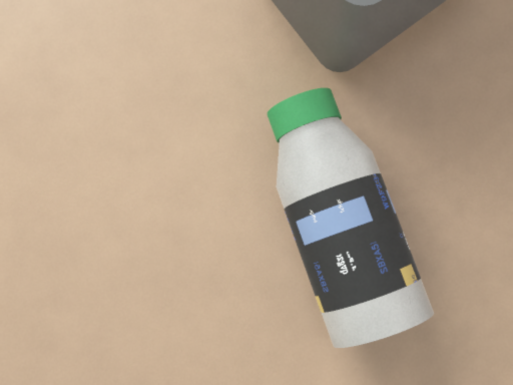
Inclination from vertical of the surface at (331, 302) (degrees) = 36°
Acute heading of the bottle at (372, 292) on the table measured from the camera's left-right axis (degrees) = 71°
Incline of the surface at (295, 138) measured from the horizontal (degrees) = 41°
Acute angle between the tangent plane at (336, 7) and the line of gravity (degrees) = 0°
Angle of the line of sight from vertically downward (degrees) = 7°
